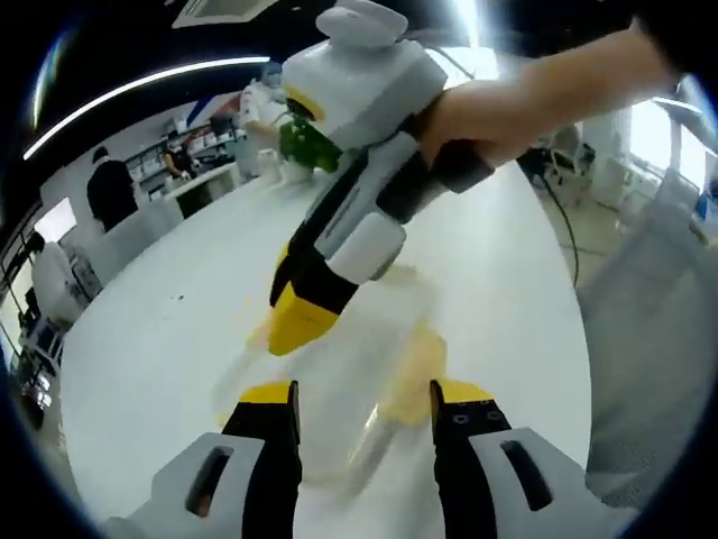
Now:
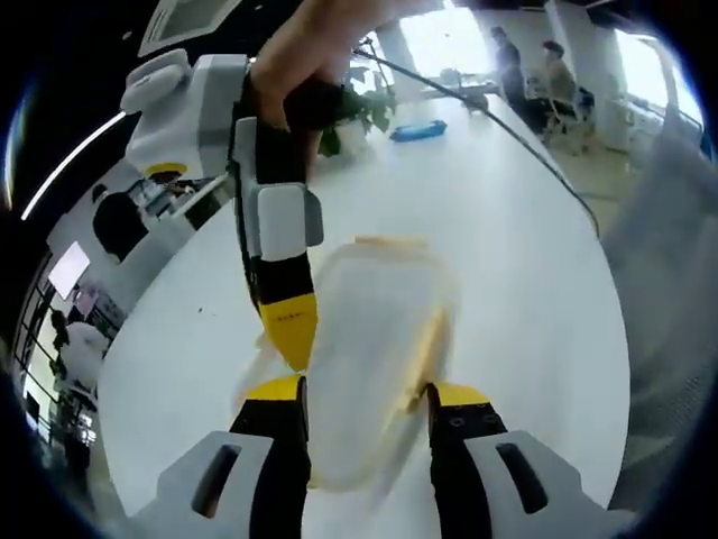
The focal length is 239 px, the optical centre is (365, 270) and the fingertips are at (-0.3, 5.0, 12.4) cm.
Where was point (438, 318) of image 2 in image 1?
[420, 338]
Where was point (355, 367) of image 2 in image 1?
[337, 377]
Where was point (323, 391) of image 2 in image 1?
[304, 396]
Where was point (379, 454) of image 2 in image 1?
[353, 459]
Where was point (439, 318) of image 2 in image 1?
[421, 338]
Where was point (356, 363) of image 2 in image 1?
[339, 373]
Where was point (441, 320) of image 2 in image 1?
[422, 340]
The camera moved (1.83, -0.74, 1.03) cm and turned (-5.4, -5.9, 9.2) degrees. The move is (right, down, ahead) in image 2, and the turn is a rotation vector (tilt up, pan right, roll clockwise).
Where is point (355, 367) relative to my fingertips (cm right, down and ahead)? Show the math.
Same point in image 1: (337, 377)
Lens distortion: small
With the camera's turn undone = (337, 377) rotated by (5.4, 5.9, -9.2) degrees = (377, 352)
Parallax in x = 377 − 355 = 22 px
Pixels from centre = 377 − 365 = 12 px
Depth = (focal length × move right − pixels from centre × move ahead) / parallax = (239 × 1.83 − 12 × 1.03) / 22 = (437.37 − 12.36) / 22 = 425.01 / 22 = 19.3 cm
Right of the camera ≈ -0.9 cm
Down from the camera ≈ 8.3 cm
From the fingertips = (right, down, depth) − fingertips = (-0.9, 8.3, 19.3) − (-0.3, 5.0, 12.4) = (-0.6, 3.3, 6.9) cm
Is that point where the fingertips would close? no
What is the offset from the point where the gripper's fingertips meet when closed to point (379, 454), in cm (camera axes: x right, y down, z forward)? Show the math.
Same point in image 1: (353, 459)
Lens distortion: too large to triangulate
Estimated depth ≈ 13.6 cm
Right of the camera ≈ 1.0 cm
Down from the camera ≈ 13.4 cm
From the fingertips = (right, down, depth) − fingertips = (1.0, 13.4, 13.6) − (-0.3, 5.0, 12.4) = (1.3, 8.4, 1.2) cm
Is that point where the fingertips would close? no
